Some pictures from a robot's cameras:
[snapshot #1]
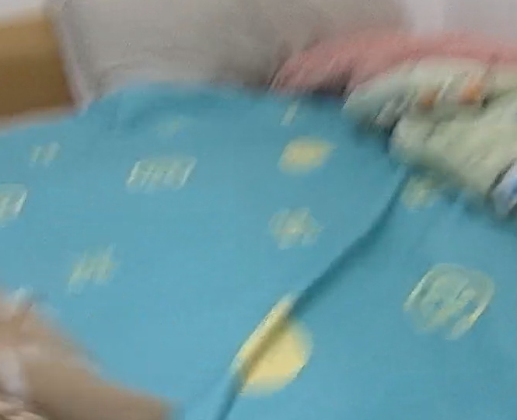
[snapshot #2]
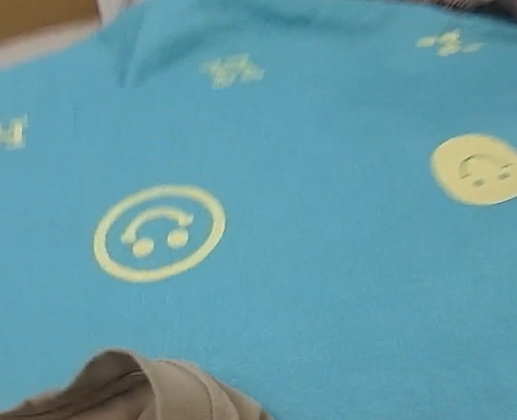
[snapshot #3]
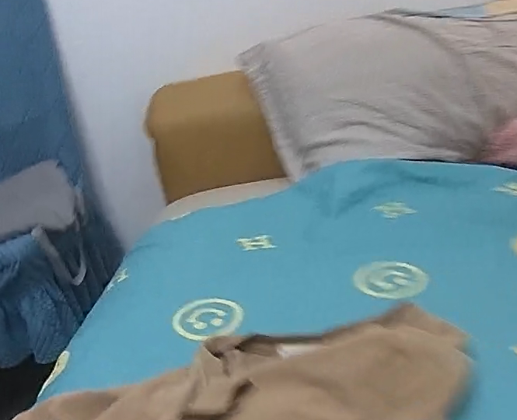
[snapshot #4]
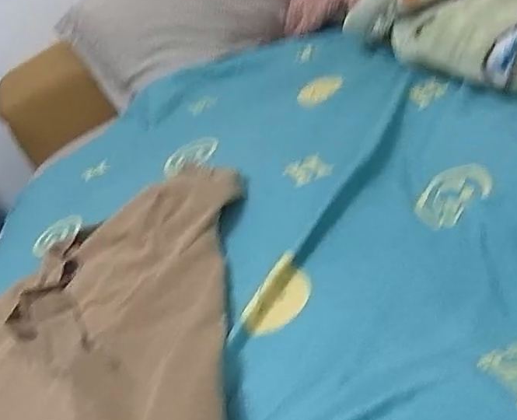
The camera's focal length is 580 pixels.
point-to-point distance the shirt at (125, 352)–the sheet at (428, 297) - 0.224m.
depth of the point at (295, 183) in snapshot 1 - 0.667m.
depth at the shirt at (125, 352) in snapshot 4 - 0.412m.
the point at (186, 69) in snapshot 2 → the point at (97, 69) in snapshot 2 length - 0.091m.
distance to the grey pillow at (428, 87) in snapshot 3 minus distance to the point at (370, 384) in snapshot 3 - 0.519m.
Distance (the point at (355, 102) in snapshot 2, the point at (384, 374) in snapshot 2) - 0.228m.
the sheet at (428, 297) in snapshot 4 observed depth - 0.389m.
